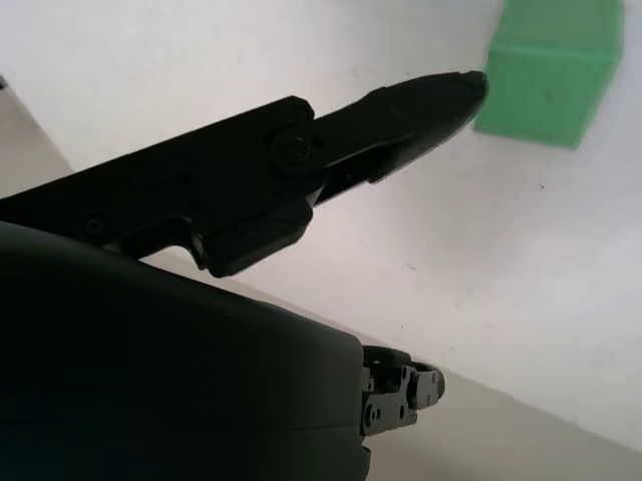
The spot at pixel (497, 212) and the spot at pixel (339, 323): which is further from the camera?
The spot at pixel (339, 323)
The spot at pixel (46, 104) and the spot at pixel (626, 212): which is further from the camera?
The spot at pixel (46, 104)
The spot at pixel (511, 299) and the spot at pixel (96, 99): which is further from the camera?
The spot at pixel (96, 99)
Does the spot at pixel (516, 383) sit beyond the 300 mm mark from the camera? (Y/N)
Y
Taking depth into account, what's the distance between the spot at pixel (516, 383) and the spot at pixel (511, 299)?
Roughly 209 mm
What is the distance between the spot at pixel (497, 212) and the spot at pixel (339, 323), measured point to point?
Roughly 357 mm
